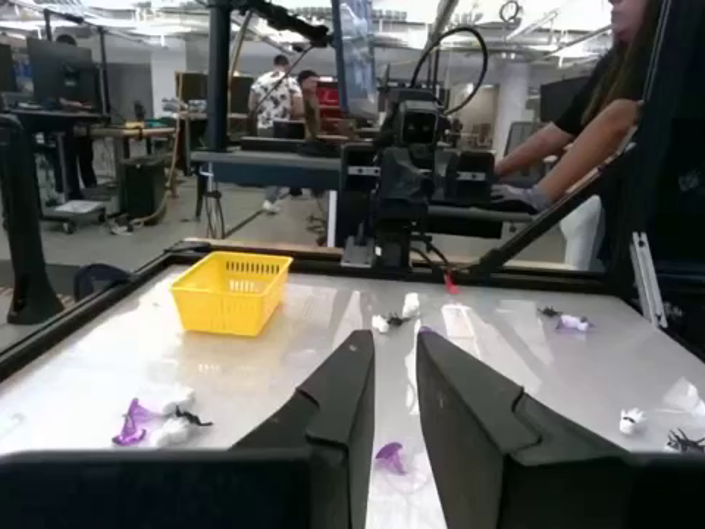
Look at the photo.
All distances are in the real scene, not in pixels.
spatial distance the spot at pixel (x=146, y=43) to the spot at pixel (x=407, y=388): 492.1 centimetres
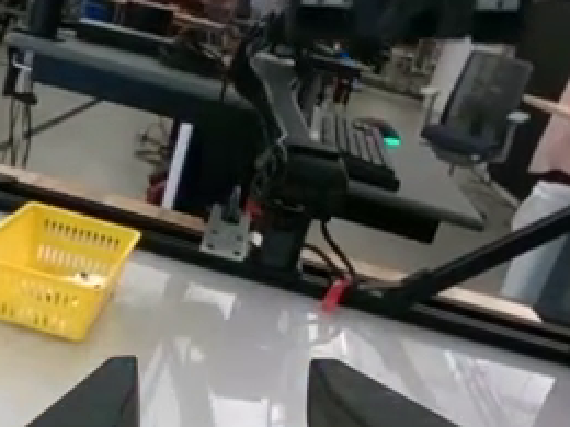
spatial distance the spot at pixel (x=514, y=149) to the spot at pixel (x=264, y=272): 404.4 centimetres
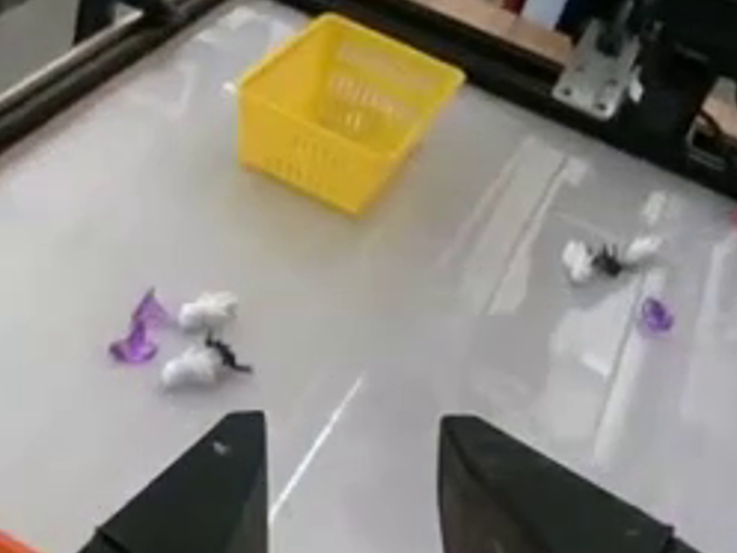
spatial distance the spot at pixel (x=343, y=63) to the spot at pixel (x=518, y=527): 66.3 centimetres
